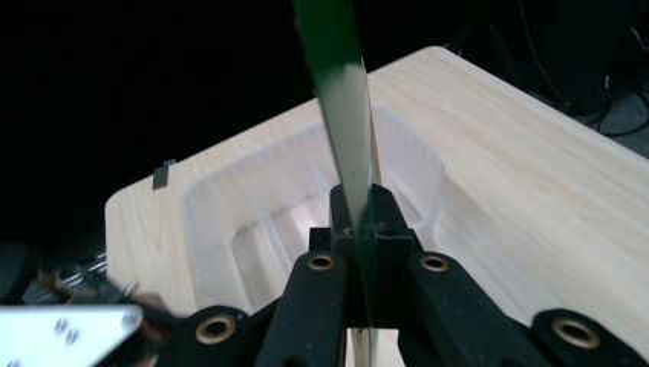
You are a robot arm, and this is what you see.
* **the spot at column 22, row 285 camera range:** 36 cm
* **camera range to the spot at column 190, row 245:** 29 cm
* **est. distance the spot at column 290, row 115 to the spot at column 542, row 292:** 41 cm
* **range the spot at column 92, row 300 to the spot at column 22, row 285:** 25 cm
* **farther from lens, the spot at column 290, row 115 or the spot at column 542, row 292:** The spot at column 290, row 115
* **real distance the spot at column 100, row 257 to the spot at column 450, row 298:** 145 cm
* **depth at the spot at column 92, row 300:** 20 cm
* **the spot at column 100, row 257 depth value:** 121 cm
